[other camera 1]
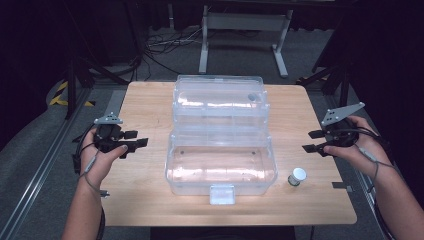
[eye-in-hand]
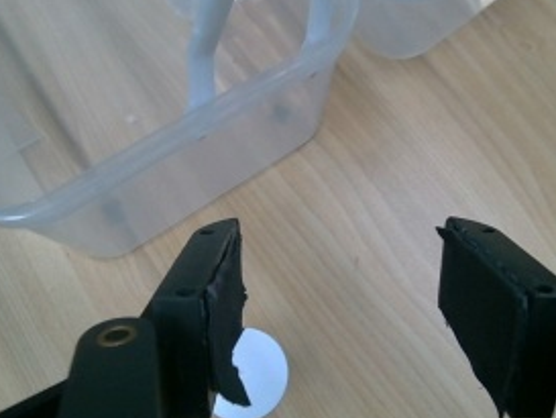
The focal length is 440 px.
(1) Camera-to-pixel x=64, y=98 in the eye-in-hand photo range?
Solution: Estimated at 29.0 centimetres.
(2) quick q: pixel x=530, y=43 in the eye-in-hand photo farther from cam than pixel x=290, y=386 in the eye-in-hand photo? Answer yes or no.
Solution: Yes
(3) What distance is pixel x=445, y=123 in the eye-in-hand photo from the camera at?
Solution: It's about 29.0 centimetres away.
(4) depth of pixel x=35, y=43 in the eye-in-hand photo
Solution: 30.2 centimetres, roughly.
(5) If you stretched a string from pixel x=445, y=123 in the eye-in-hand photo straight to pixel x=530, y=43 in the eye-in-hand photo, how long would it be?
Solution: The distance is about 9.6 centimetres.
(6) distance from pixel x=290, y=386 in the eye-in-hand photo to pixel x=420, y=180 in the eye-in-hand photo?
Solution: About 14.8 centimetres apart.
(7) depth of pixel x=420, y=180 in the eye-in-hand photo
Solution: Depth: 27.8 centimetres.
